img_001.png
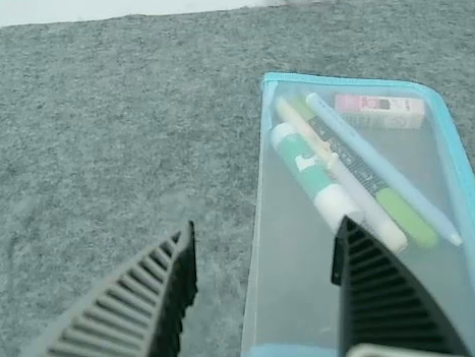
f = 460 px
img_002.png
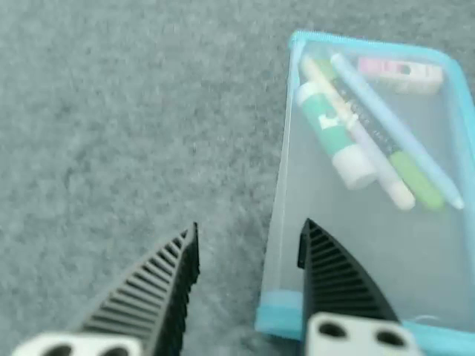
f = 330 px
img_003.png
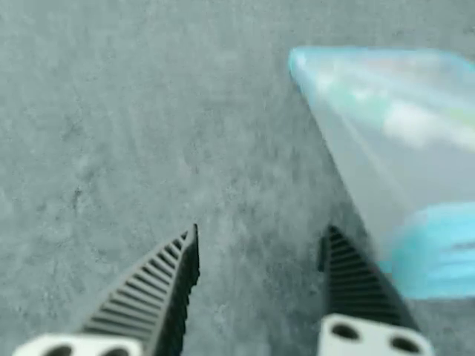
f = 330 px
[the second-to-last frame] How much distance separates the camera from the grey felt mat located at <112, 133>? ~22.8 centimeters.
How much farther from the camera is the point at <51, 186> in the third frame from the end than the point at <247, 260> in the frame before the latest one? 9.0 centimeters.
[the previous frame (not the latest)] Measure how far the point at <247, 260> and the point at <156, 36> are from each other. ~19.4 centimeters.
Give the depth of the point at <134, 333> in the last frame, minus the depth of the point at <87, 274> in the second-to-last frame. -11.0 centimeters.
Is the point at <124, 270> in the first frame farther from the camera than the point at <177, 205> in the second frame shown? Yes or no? No.
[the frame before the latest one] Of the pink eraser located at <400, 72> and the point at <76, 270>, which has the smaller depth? The point at <76, 270>.
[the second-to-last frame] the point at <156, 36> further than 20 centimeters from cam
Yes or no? Yes.
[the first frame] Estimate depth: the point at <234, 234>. ~24.5 centimeters.
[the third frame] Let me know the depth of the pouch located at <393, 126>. ~21.7 centimeters.
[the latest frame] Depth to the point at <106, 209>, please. ~21.3 centimeters.
